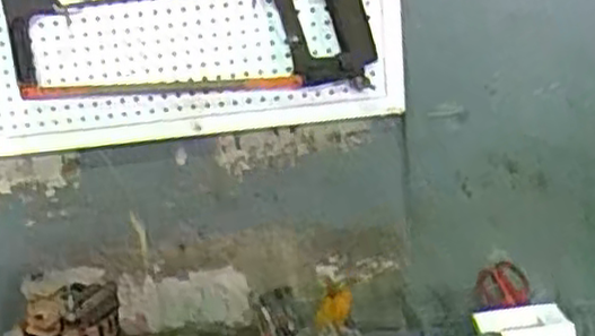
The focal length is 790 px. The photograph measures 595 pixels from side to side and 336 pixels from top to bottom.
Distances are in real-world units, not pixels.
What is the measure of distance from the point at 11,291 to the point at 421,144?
0.54 m

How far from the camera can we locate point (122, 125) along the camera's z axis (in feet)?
2.92

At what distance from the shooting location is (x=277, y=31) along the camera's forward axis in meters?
0.89

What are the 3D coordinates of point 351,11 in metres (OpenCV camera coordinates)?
(0.060, -0.174, 0.892)

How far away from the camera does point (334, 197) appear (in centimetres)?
99.8

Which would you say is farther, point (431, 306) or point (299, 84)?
point (431, 306)

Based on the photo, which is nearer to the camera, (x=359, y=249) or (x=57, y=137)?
(x=57, y=137)

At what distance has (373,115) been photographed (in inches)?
37.50

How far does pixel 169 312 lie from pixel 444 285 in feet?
1.12

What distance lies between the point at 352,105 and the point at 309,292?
0.25 meters

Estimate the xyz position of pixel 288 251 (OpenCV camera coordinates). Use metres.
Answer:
(-0.013, 0.104, 1.017)

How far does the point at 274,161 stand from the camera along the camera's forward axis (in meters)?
0.97

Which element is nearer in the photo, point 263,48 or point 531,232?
point 263,48

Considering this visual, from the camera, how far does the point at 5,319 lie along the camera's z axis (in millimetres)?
990

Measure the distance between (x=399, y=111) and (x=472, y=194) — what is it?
150 millimetres

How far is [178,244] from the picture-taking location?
0.97m

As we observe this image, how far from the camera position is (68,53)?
0.86m

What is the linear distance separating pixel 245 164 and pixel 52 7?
298 millimetres

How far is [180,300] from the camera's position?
1.00 m

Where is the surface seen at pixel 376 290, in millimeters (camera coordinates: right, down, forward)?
(96, 151, 1039)

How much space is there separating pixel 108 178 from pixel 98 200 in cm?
3.4
